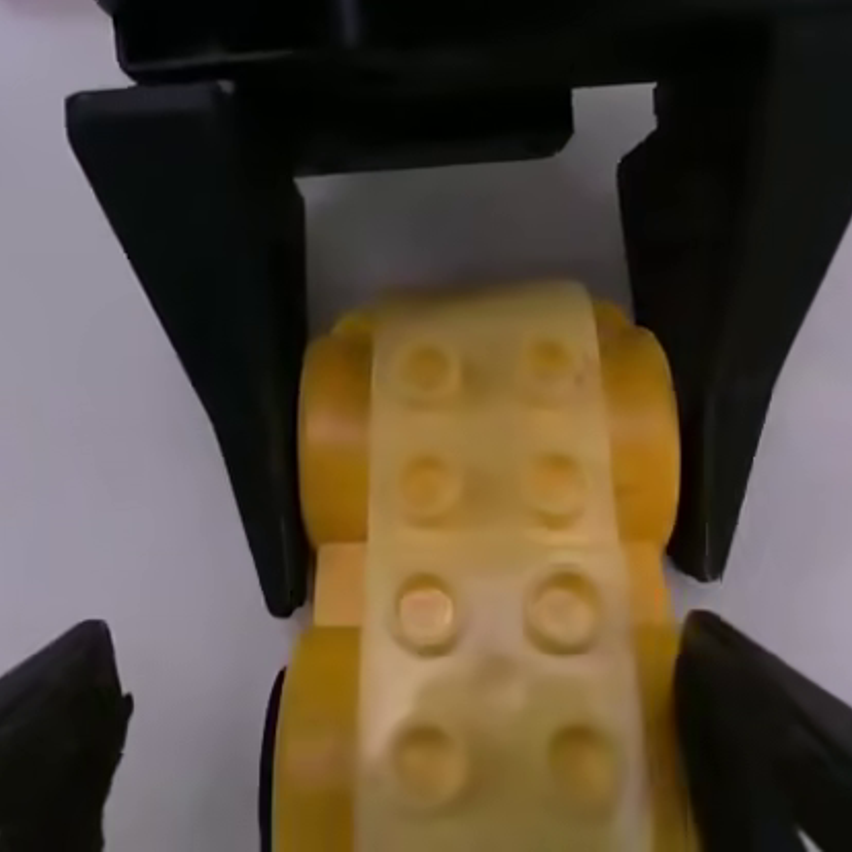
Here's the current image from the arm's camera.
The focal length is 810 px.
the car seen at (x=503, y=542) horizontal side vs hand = right
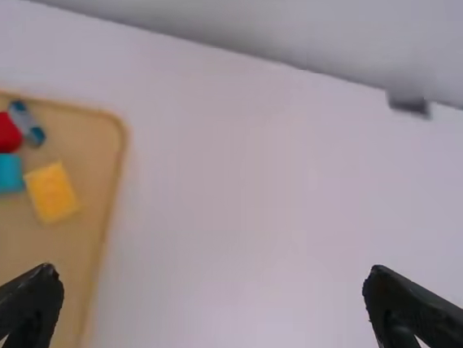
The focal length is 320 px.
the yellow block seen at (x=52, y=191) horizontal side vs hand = left
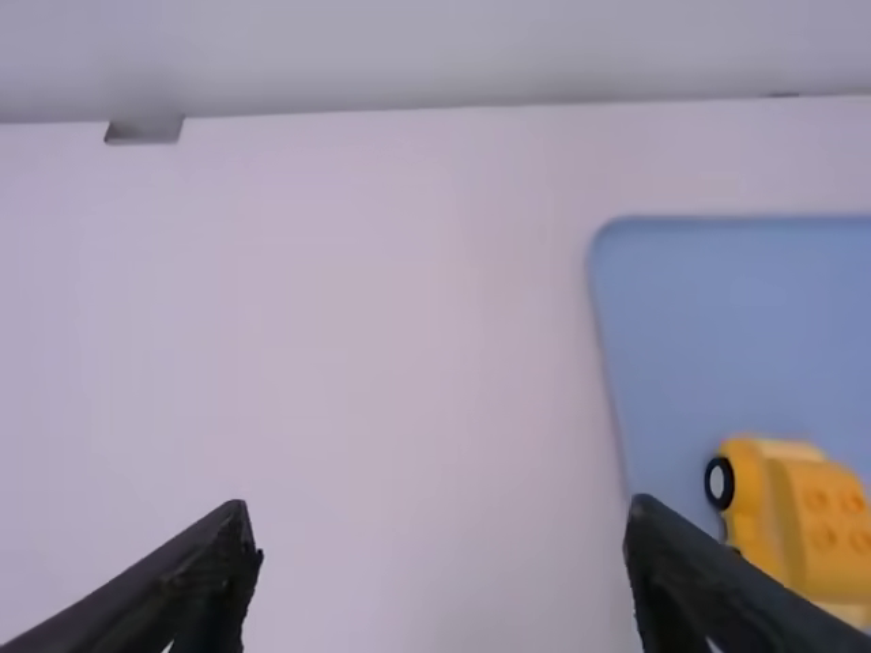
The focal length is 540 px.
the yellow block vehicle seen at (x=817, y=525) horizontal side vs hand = right
